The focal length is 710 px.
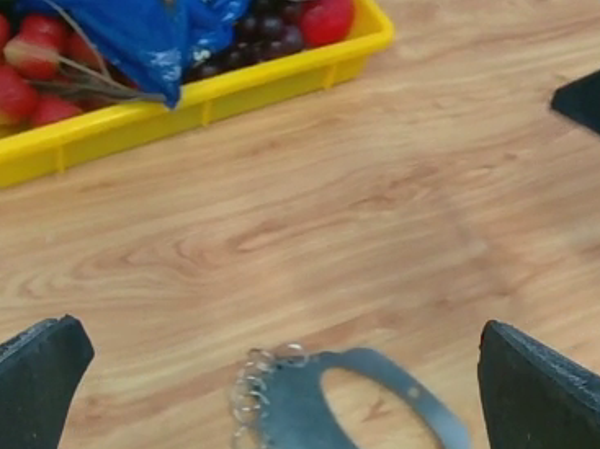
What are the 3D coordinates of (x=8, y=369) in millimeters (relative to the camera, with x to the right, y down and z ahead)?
(-47, 23, 111)

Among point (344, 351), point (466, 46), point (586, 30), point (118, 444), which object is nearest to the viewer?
point (118, 444)

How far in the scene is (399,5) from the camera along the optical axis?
0.749 m

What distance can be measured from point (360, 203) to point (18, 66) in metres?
0.285

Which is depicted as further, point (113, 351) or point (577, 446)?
point (113, 351)

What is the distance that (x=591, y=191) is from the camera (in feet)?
2.183

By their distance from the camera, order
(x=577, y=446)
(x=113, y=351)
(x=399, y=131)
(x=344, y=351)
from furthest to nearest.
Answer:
(x=399, y=131)
(x=344, y=351)
(x=113, y=351)
(x=577, y=446)

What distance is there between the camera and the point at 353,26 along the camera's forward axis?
65.1 cm

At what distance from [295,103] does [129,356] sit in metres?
0.280

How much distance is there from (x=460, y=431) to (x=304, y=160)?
0.253m

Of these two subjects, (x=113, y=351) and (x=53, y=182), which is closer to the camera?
(x=113, y=351)

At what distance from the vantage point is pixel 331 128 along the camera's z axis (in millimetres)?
634

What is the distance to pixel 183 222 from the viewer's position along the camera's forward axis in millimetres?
546

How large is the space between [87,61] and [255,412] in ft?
0.951

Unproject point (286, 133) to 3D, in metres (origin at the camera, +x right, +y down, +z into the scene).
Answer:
(-0.012, -0.079, 0.619)

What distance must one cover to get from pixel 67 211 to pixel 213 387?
174mm

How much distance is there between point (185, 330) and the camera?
19.59 inches

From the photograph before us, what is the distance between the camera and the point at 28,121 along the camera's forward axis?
515 mm

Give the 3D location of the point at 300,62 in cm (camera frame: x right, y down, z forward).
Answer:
(0.0, -13.1, 58.1)

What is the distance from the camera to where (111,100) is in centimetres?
51.7

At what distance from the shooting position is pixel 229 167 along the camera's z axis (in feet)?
1.918

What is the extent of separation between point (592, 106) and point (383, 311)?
0.247 m

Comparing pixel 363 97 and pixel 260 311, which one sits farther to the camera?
pixel 363 97
